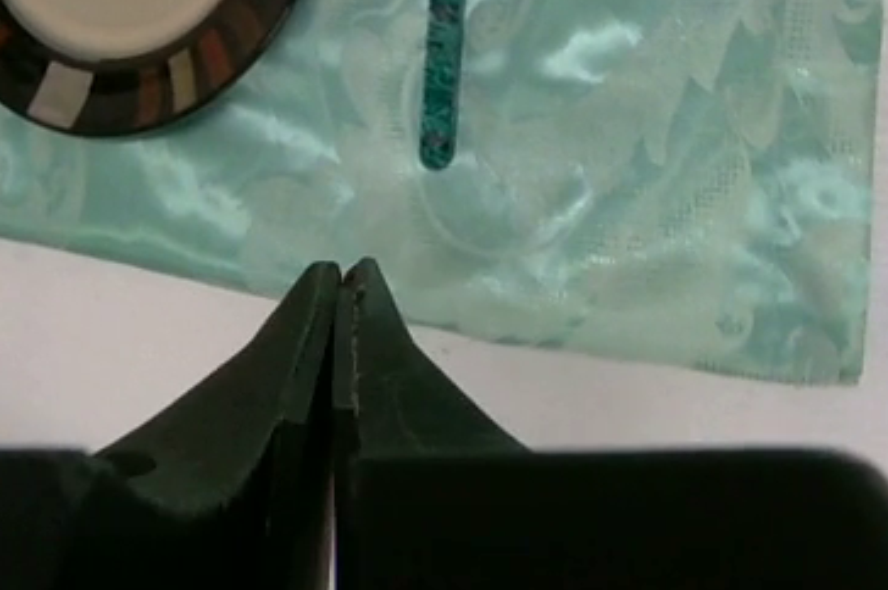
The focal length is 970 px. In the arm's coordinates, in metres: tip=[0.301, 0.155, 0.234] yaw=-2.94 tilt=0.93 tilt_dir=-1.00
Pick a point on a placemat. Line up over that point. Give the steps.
Placemat: pixel (657, 188)
Spot straight below the gripper: (621, 192)
Gap right in the image ≈ 0.013 m
Gap up in the image ≈ 0.002 m
Image right, in the arm's axes = (cos(yaw), sin(yaw)) = (cos(-2.94), sin(-2.94)) = (-0.980, -0.200)
Image up, in the arm's axes = (-sin(yaw), cos(yaw)) = (0.200, -0.980)
Move = gap right × image right + gap up × image up = 0.013 × (-0.980, -0.200) + 0.002 × (0.200, -0.980) = (-0.012, -0.005) m
Target = tip + move = (0.301, 0.155) + (-0.012, -0.005) = (0.289, 0.150) m
Length of the move = √((-0.012)² + (-0.005)²) = 0.013 m
Lined up already (within 0.02 m)? 0.013 < 0.02, so yes
